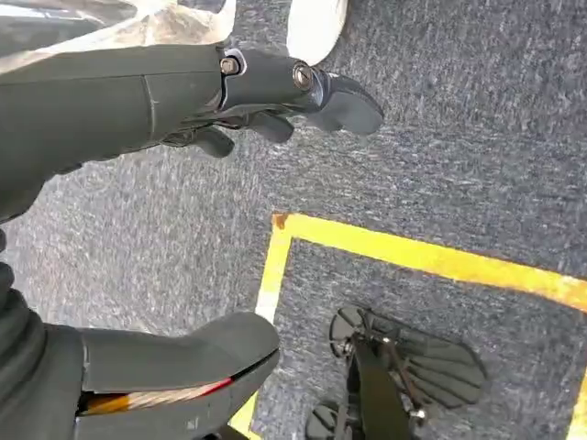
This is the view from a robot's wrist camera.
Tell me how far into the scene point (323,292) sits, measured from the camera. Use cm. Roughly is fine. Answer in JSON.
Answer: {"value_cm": 69}
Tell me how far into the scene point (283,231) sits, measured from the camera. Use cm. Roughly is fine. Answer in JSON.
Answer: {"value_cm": 73}
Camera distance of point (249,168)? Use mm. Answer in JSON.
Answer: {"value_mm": 782}
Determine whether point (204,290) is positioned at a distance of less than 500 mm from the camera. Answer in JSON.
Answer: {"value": false}
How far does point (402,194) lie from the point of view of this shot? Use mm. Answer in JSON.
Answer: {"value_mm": 622}
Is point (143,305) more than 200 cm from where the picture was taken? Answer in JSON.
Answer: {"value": false}
